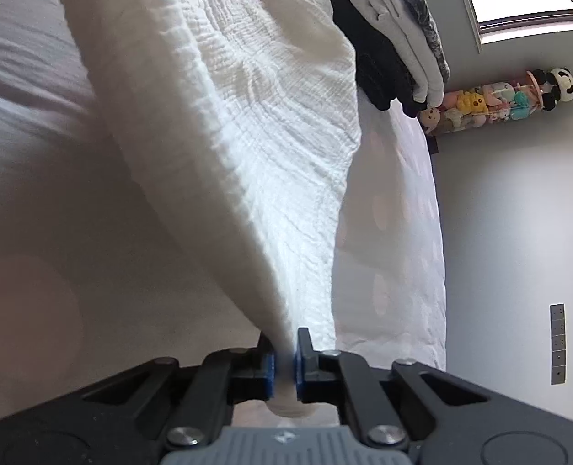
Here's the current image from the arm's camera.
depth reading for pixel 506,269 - 159 cm
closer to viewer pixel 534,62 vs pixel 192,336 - pixel 192,336
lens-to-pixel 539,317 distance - 141 cm
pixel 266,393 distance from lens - 9 cm
